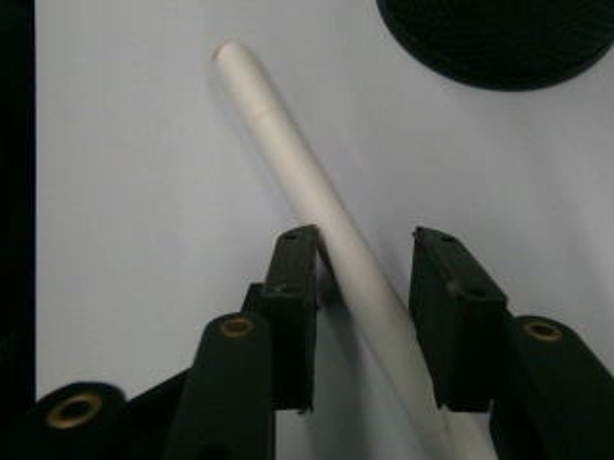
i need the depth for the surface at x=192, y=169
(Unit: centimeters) around 12.5 cm
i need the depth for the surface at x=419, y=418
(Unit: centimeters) around 8.5 cm
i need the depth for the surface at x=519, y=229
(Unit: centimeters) around 11.6 cm
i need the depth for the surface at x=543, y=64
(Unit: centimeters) around 12.1 cm
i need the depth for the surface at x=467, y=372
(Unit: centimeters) around 6.9 cm
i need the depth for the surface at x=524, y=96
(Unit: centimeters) around 12.7 cm
